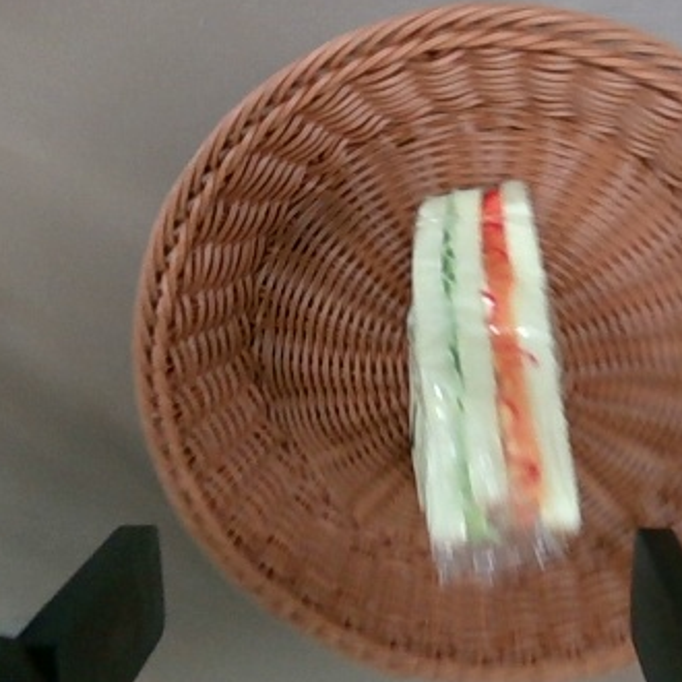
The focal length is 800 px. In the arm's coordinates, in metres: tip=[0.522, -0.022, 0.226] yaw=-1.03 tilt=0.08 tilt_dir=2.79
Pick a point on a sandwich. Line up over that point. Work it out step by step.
Sandwich: at (488, 387)
Spot straight below the gripper: (449, 351)
Error right in the picture ≈ 0.014 m
Error up in the picture ≈ -0.010 m
Picture right, in the arm's axes = (cos(yaw), sin(yaw)) = (cos(-1.03), sin(-1.03)) = (0.515, -0.857)
Picture up, in the arm's axes = (-sin(yaw), cos(yaw)) = (0.857, 0.515)
Move = error right · picture right + error up · picture up = 0.014 · (0.515, -0.857) + (-0.010) · (0.857, 0.515) = (-0.001, -0.017) m
New position = tip + move = (0.522, -0.022) + (-0.001, -0.017) = (0.521, -0.039) m
Distance to move = √((-0.001)² + (-0.017)²) = 0.017 m
Lined up to begin with (within 0.02 m)? 0.017 < 0.02, so yes
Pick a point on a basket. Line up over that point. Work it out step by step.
Basket: at (292, 294)
Spot straight below the gripper: (449, 351)
Error right in the picture ≈ -0.078 m
Error up in the picture ≈ 0.002 m
Picture right, in the arm's axes = (cos(yaw), sin(yaw)) = (cos(-1.03), sin(-1.03)) = (0.515, -0.857)
Picture up, in the arm's axes = (-sin(yaw), cos(yaw)) = (0.857, 0.515)
Move = error right · picture right + error up · picture up = -0.078 · (0.515, -0.857) + 0.002 · (0.857, 0.515) = (-0.038, 0.068) m
New position = tip + move = (0.522, -0.022) + (-0.038, 0.068) = (0.484, 0.046) m
Distance to move = √((-0.038)² + 0.068²) = 0.078 m
Lined up to begin with (within 0.02 m)? 0.078 ≥ 0.02, so no
